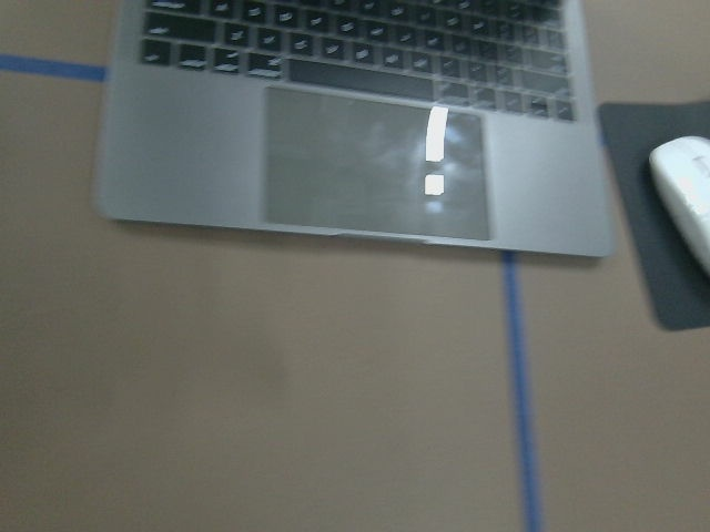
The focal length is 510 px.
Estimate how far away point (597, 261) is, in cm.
32.0
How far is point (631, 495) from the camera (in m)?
0.30
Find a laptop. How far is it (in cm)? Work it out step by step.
Pixel: (411, 121)
Endpoints: (103, 128), (597, 128)
Span in pixels = 597 − 103 = 494 px
True span ≈ 30.1 cm
Distance from the camera = focal length × true span / span in pixels = 510 × 30.1 / 494 = 31.1 cm
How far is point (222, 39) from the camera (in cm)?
29.2
